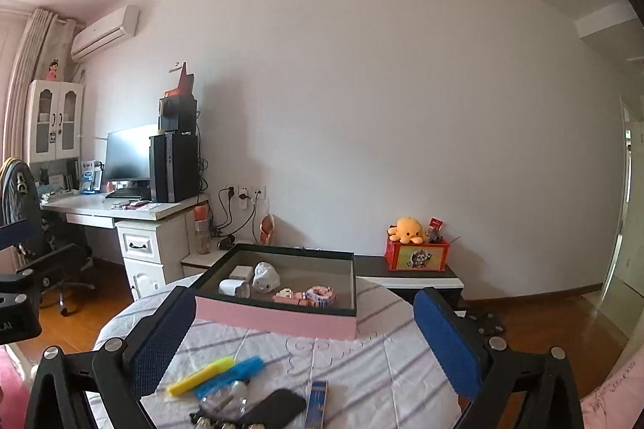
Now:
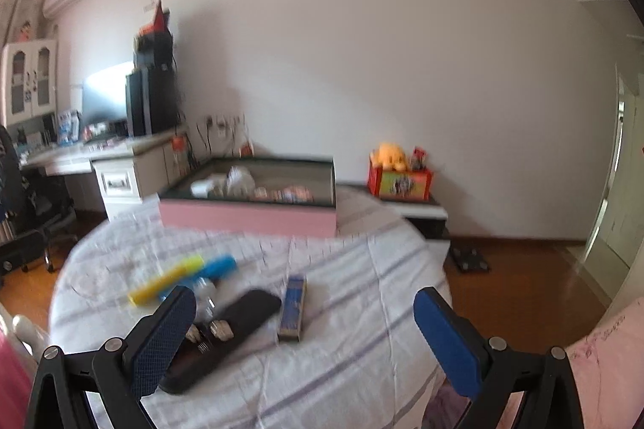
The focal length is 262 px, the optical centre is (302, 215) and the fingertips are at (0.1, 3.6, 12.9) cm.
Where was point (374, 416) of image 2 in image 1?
out of view
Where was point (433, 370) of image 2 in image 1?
out of view
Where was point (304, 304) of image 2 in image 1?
[326, 406]
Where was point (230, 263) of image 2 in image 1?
[259, 364]
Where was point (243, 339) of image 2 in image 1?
out of view
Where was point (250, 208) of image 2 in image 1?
[276, 310]
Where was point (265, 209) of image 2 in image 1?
[292, 313]
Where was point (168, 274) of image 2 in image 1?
[202, 371]
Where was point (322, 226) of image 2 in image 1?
[342, 328]
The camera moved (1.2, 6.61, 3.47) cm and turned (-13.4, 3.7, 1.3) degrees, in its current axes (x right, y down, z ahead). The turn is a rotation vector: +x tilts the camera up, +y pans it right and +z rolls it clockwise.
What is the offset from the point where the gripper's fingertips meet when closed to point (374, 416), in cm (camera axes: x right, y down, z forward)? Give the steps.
In image 1: out of view, so can't triangulate
Depth ≈ 14.7 cm
Right of the camera ≈ 5.3 cm
Down from the camera ≈ 14.9 cm
Offset = (right, down, depth) − fingertips = (5.3, 14.9, 14.7) − (0.1, 3.6, 12.9) = (5.2, 11.3, 1.8) cm
If I closed now, would that point be between the fingertips? no
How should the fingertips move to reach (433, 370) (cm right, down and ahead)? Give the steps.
In image 1: out of view, so can't triangulate
Depth ≈ 18.0 cm
Right of the camera ≈ 11.5 cm
Down from the camera ≈ 13.7 cm
Offset = (right, down, depth) − fingertips = (11.5, 13.7, 18.0) − (0.1, 3.6, 12.9) = (11.4, 10.1, 5.1) cm
If I closed now, would that point be between the fingertips? no
